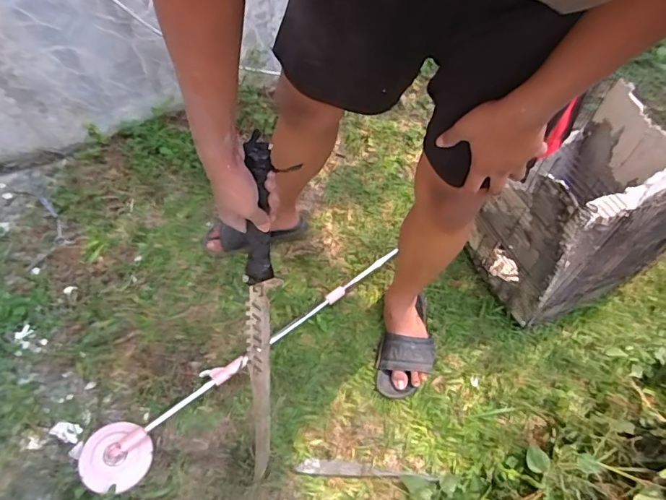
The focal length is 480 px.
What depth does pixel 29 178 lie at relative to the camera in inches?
49.23

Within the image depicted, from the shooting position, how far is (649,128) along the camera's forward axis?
3.050 ft

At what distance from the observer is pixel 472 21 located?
0.487m

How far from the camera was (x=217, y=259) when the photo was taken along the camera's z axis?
1.185 metres

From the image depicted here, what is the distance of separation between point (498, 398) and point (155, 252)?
0.867 m

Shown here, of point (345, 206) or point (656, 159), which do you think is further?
point (345, 206)

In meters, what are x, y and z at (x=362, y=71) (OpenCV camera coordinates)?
(0.039, -0.237, 0.639)

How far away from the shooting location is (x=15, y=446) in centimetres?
92.8

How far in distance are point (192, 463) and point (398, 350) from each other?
47.7cm

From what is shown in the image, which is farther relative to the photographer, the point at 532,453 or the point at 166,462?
the point at 166,462

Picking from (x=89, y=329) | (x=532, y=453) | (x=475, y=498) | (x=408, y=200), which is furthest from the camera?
(x=408, y=200)

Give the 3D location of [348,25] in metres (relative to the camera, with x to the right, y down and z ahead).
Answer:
(0.019, -0.279, 0.596)

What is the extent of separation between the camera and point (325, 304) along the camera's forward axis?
1.124 m

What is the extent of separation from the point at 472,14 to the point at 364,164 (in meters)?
0.859

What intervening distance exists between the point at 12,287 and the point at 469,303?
106.9 centimetres

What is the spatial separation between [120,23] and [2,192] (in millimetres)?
522

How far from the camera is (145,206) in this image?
4.029 feet

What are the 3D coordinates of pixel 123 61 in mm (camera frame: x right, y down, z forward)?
(-522, -472, 1196)

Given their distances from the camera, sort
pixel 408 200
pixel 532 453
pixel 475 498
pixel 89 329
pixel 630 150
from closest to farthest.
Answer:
1. pixel 532 453
2. pixel 475 498
3. pixel 630 150
4. pixel 89 329
5. pixel 408 200

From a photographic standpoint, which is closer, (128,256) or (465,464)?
(465,464)

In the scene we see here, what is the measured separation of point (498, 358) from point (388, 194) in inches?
20.15

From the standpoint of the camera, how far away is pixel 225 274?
1164 millimetres

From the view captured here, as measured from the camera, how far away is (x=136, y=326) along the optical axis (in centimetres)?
108.5
